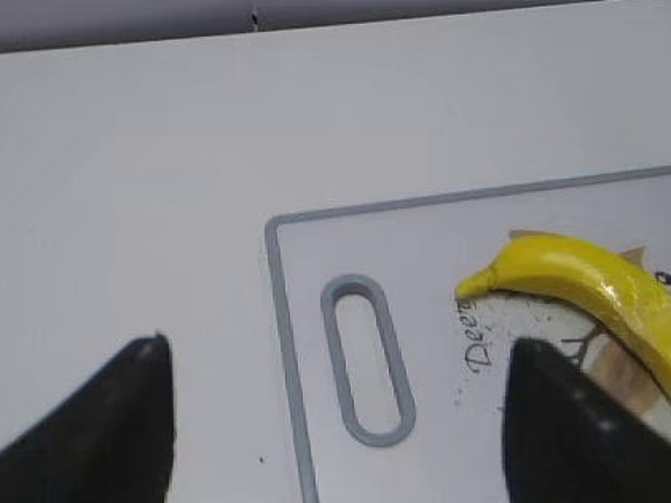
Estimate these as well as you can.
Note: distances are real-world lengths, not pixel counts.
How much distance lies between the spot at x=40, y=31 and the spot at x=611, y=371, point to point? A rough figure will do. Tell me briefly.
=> Looks like 53 centimetres.
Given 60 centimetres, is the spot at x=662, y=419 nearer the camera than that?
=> yes
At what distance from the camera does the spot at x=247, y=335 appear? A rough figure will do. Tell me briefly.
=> It's about 48 centimetres away.
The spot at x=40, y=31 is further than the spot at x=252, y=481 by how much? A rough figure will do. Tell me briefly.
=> Something like 25 centimetres.
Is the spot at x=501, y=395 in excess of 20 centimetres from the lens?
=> yes
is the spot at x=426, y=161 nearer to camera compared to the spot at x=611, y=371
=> no
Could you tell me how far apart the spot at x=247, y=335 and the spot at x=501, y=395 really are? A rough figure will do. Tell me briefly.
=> It's about 15 centimetres.
